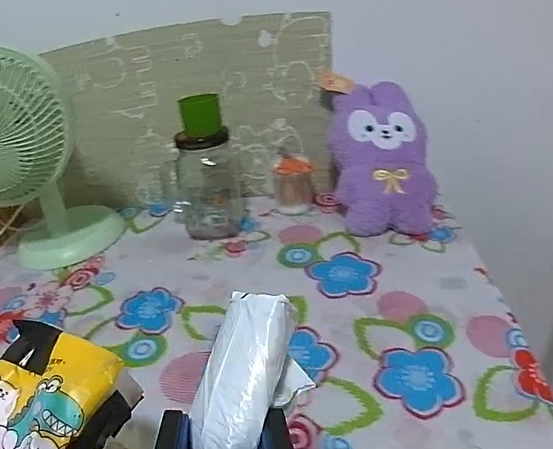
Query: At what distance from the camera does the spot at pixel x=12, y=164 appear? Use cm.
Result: About 47.9 cm.
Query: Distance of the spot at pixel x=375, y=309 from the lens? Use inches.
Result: Around 18.1 in.
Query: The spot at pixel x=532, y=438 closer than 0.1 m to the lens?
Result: No.
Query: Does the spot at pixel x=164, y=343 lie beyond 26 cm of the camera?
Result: Yes.
